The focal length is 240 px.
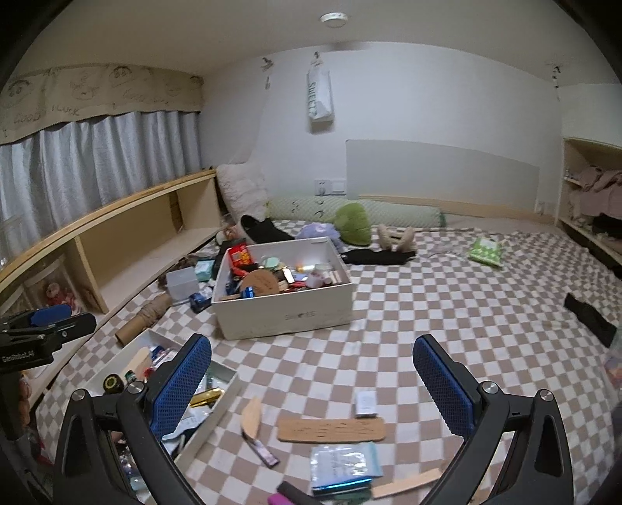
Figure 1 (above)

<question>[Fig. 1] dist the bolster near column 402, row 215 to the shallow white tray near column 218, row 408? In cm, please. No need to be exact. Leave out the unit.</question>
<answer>106</answer>
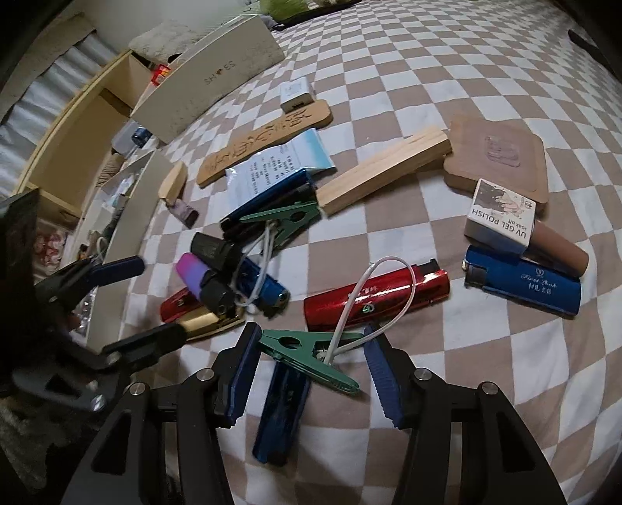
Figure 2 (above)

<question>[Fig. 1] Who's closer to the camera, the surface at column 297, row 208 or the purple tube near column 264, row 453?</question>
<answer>purple tube near column 264, row 453</answer>
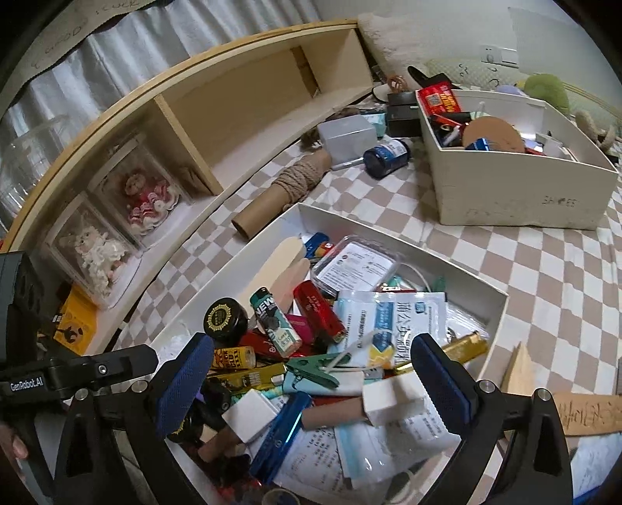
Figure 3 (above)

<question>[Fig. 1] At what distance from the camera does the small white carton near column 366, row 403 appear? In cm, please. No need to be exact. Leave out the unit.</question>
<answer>34</answer>
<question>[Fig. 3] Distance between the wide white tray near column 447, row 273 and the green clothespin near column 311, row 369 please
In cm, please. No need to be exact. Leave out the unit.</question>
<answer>15</answer>
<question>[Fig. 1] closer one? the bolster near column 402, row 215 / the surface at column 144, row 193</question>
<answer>surface at column 144, row 193</answer>
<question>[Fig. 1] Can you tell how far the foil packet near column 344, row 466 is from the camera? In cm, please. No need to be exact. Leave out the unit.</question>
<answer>25</answer>
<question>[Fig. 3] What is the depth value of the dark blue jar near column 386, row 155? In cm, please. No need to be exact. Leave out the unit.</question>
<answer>34</answer>
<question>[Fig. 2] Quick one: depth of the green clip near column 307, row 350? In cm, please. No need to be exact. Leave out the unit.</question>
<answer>11</answer>
